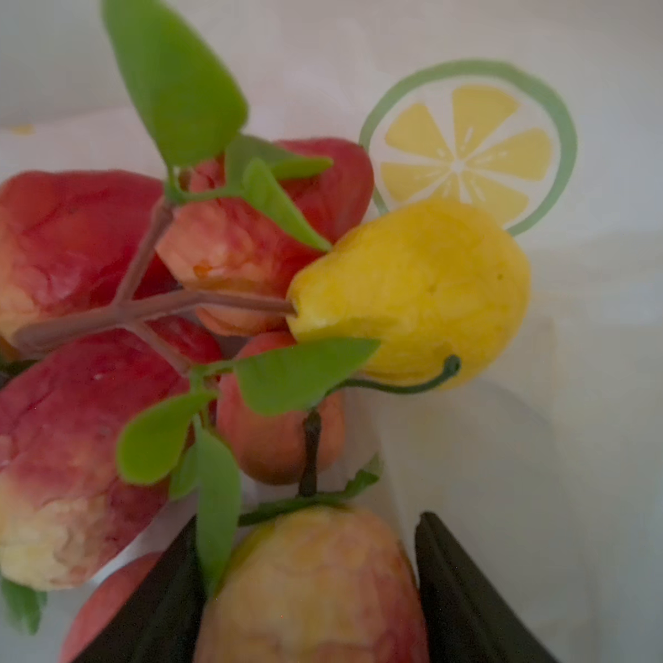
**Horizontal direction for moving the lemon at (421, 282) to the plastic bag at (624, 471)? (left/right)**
right

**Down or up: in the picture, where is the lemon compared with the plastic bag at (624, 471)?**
up

